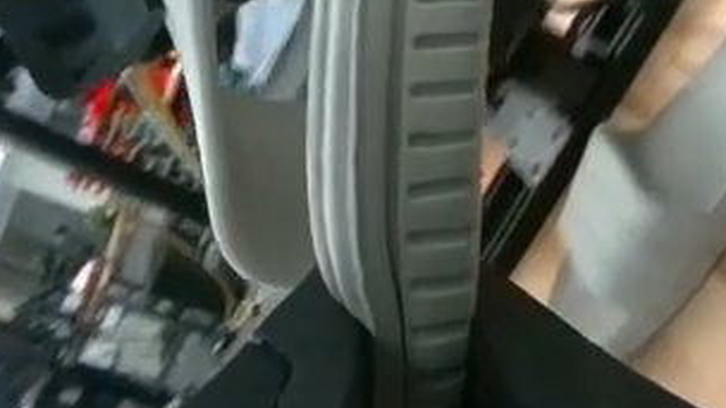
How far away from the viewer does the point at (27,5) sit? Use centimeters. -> Roughly 18.9 cm
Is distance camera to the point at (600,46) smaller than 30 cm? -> No
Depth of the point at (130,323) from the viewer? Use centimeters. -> Roughly 436.8 cm
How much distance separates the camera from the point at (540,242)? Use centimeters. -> Roughly 62.0 cm
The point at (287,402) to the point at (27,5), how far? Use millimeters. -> Roughly 162 mm
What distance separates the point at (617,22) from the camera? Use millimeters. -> Roughly 594 mm
